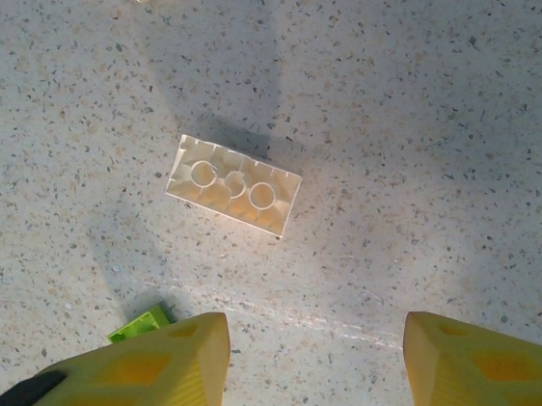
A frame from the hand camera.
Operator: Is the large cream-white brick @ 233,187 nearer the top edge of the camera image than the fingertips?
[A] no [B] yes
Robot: [B] yes
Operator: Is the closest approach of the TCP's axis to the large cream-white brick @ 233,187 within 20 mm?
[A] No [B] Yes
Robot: [A] No
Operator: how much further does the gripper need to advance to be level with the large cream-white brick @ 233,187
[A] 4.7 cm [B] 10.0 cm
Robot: [B] 10.0 cm
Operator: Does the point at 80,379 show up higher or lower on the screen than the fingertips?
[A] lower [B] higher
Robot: [A] lower
